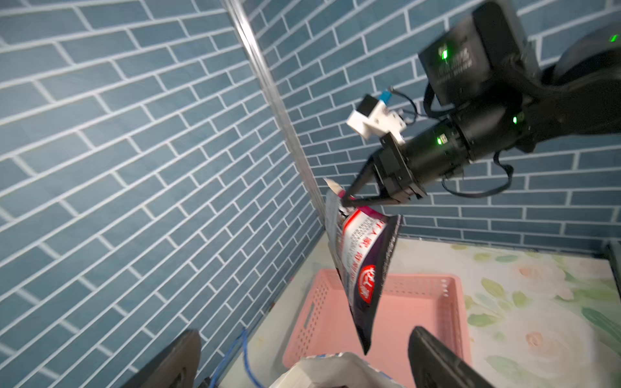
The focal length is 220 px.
Give me the depth of the spot at column 503, row 223. No need to be exact. Write numbers in words.
Answer:
fifty-six centimetres
Let me know the depth of the spot at column 177, row 286. No need to be exact. Write numbers in words.
Answer:
fifty-three centimetres
Is it the spot at column 123, row 240 or the spot at column 308, row 366 that's closer to the camera?
Answer:
the spot at column 308, row 366
what is distance of the spot at column 236, row 117 to the camera
No need to be exact. Write numbers in words.
Answer:
sixty-three centimetres
Can you tell me which is farther away, the spot at column 509, row 112 or the spot at column 264, row 196?
Answer:
the spot at column 264, row 196
